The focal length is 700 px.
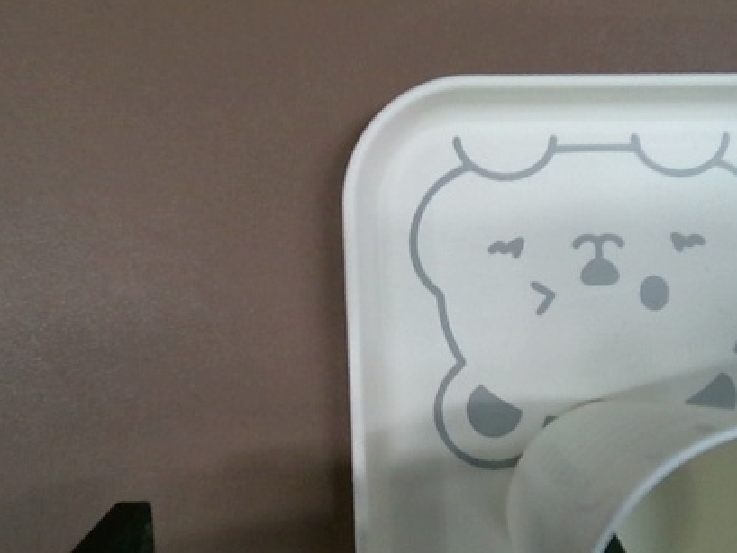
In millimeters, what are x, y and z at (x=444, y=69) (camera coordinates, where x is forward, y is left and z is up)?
(194, -21, 58)

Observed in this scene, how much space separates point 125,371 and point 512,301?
0.106m

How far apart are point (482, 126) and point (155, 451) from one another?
12.4cm

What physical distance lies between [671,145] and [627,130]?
0.52 inches

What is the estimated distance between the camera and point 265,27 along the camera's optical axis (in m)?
0.193

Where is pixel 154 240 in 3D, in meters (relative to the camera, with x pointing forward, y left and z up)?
(0.191, 0.058, 0.010)

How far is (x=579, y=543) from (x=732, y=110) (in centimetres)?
13.1

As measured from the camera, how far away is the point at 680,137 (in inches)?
7.54

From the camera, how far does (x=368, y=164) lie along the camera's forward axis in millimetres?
183

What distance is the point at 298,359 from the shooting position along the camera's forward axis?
191 millimetres

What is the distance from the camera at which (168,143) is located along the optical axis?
0.191 meters

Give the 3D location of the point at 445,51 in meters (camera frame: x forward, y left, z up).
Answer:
(0.194, -0.022, 0.063)

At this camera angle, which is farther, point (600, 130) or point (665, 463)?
point (600, 130)

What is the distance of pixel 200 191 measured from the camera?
191mm

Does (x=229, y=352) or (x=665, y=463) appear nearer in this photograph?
(x=665, y=463)

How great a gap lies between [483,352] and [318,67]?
0.296ft

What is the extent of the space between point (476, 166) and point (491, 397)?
0.063 meters

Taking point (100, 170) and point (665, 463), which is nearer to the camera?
point (665, 463)

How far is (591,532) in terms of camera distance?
130mm

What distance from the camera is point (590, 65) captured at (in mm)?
195

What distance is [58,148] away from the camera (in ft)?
0.626
